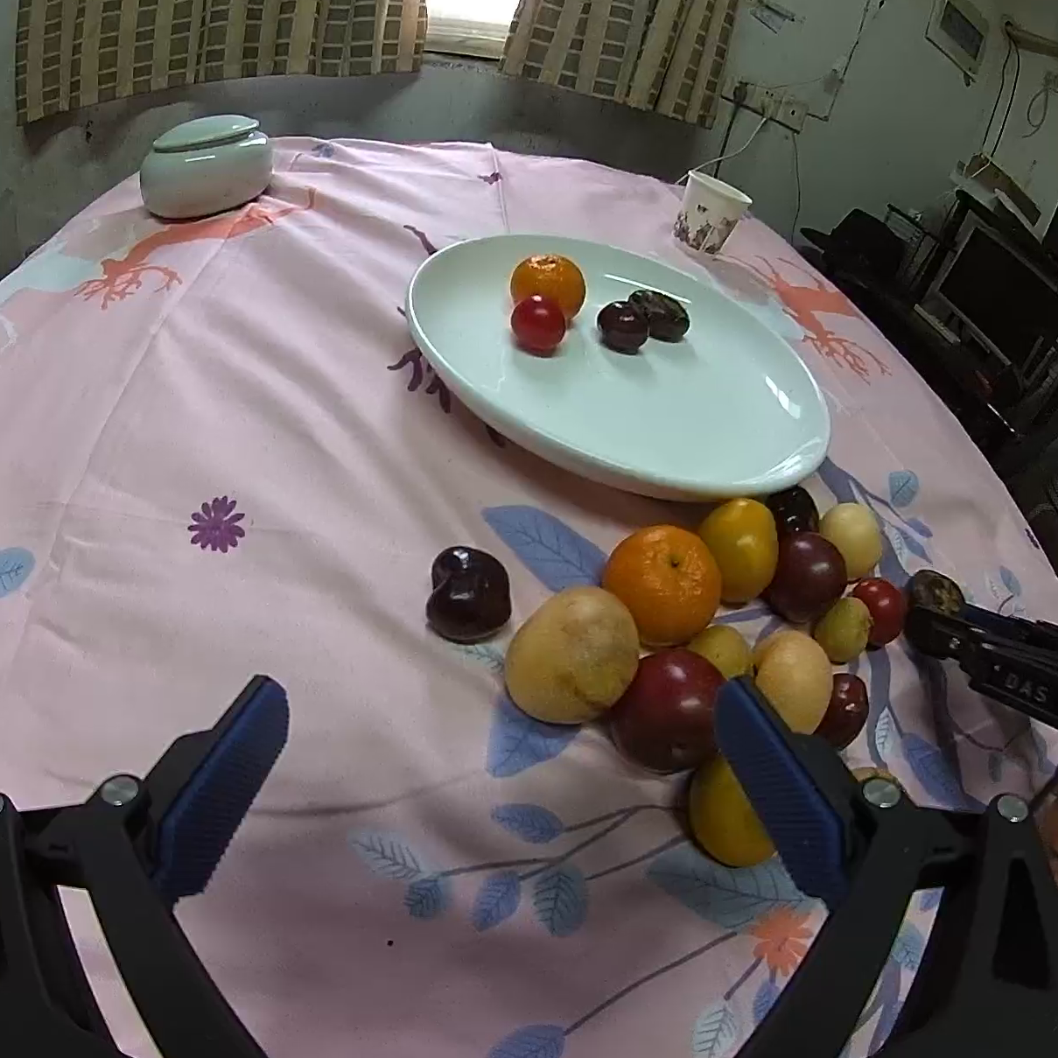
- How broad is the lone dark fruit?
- Approx. 2.7 cm.
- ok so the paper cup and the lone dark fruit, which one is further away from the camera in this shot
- The paper cup.
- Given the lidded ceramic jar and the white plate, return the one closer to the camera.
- The white plate.
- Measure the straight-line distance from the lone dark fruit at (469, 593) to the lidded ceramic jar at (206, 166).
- Approx. 46.3 cm.
